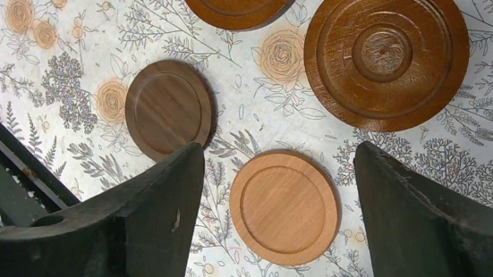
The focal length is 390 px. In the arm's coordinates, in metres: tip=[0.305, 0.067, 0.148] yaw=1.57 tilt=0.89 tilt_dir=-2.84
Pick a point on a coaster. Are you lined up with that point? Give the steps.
Coaster: pixel (386, 49)
Where the gripper would land if lowered vertically: (345, 120)
Offset right in the picture ≈ 0.028 m
Offset up in the picture ≈ 0.050 m
Picture right, in the arm's axes = (cos(yaw), sin(yaw)) = (cos(1.57), sin(1.57)) = (0.001, 1.000)
Picture up, in the arm's axes = (-sin(yaw), cos(yaw)) = (-1.000, 0.001)
Move = offset right * picture right + offset up * picture up = 0.028 * (0.001, 1.000) + 0.050 * (-1.000, 0.001) = (-0.050, 0.028) m
Goal = tip + move = (0.305, 0.067) + (-0.050, 0.028) = (0.255, 0.095) m
Distance to move = sqrt((-0.050)^2 + 0.028^2) = 0.057 m
Lined up (within 0.02 m)? 0.057 >= 0.02, so no
